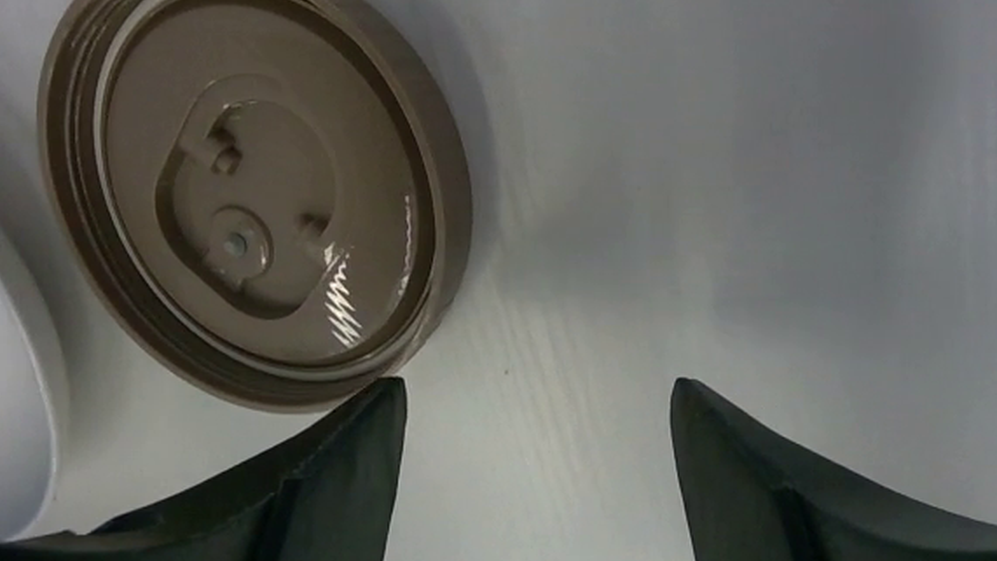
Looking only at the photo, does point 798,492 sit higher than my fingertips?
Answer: No.
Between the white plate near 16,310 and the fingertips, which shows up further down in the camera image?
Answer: The fingertips are further down in the camera image.
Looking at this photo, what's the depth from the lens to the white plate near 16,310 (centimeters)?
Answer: The camera is 18.2 cm from the white plate near 16,310.
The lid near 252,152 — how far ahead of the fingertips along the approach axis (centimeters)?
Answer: 6.4 cm or so.
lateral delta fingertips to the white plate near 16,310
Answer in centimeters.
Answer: 14.0 cm left or so.
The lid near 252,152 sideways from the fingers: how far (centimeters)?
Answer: Roughly 7.4 cm left for the lid near 252,152.
